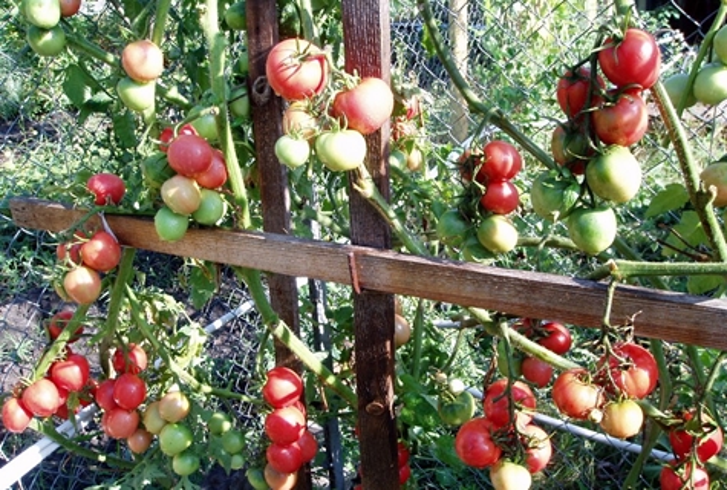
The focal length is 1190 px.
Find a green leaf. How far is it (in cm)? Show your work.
Location: (668, 199)
Endpoints: (646, 213), (686, 190)
Size in pixels = √((686 - 646)² + (213 - 190)²) = 46 px
Actual size ≈ 5.4 cm
Distance from the camera = focal length × actual size / size in pixels = 1190 × 5.4 / 46 = 139.7 cm
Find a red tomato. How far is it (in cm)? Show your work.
Location: (631, 58)
Endpoints: (599, 57), (660, 60)
Size in pixels = √((660 - 599)² + (60 - 57)²) = 61 px
Actual size ≈ 6.0 cm
Distance from the camera = focal length × actual size / size in pixels = 1190 × 6.0 / 61 = 117.0 cm
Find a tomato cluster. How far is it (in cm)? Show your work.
Location: (331, 92)
Endpoints: (276, 45), (363, 161)
Size in pixels = √((363 - 276)² + (161 - 45)²) = 145 px
Actual size ≈ 16.3 cm
Distance from the camera = focal length × actual size / size in pixels = 1190 × 16.3 / 145 = 133.8 cm
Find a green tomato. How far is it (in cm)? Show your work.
Location: (614, 175)
Endpoints: (603, 150), (626, 201)
Size in pixels = √((626 - 603)² + (201 - 150)²) = 56 px
Actual size ≈ 5.6 cm
Distance from the camera = focal length × actual size / size in pixels = 1190 × 5.6 / 56 = 119.0 cm
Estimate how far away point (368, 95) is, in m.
1.324
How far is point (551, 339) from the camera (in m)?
1.500
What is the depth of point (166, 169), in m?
1.480
